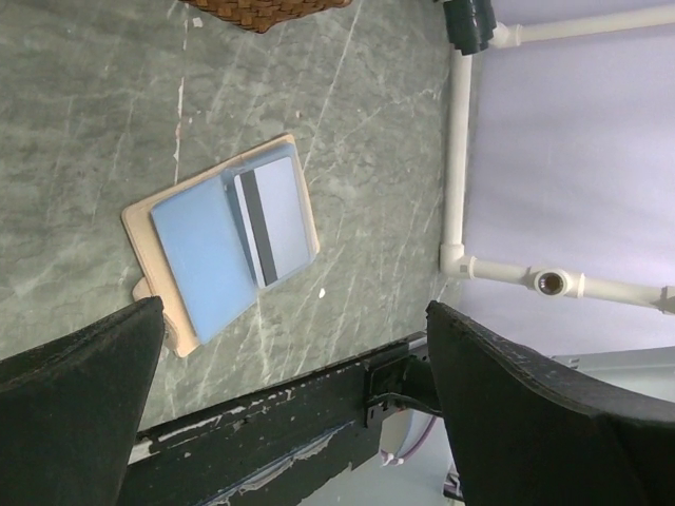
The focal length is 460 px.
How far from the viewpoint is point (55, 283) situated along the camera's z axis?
0.723 feet

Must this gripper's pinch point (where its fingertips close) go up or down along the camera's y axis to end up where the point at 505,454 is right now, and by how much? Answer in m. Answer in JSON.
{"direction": "down", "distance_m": 0.021}

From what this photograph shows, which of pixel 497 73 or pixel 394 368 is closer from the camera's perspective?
pixel 394 368

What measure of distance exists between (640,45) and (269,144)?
2.149 feet

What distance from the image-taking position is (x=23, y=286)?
0.682 ft

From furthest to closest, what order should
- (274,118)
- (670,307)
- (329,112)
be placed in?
(670,307) > (329,112) > (274,118)

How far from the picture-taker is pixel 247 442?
0.354m

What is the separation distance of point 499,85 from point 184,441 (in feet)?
2.507

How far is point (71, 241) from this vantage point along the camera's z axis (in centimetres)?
22.5

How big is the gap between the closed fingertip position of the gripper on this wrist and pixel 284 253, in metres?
0.198

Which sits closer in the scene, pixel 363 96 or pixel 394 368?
pixel 363 96

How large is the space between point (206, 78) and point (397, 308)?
371mm

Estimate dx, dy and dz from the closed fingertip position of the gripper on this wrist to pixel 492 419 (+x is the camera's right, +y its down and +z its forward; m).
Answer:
(0.047, 0.017, -0.051)

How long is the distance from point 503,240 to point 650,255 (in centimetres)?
21.0

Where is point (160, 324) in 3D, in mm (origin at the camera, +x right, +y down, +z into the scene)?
(-57, 23, 144)

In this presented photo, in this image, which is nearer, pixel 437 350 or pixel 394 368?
pixel 437 350

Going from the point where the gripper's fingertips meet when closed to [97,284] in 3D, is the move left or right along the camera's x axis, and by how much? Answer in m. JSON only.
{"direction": "left", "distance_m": 0.116}

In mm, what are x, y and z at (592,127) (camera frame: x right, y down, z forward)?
(398, -198, 733)

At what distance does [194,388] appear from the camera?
30.5 centimetres

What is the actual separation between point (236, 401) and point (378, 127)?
307 millimetres

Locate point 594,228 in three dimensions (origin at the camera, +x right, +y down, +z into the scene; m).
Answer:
(0.402, -0.039, 0.733)

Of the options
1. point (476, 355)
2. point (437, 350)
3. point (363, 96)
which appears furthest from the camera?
point (363, 96)

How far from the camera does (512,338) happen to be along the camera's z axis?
2.636 feet

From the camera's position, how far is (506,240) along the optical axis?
2.646 ft

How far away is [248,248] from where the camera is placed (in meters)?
0.315

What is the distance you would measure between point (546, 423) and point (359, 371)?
437 mm

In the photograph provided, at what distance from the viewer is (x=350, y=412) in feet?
1.605
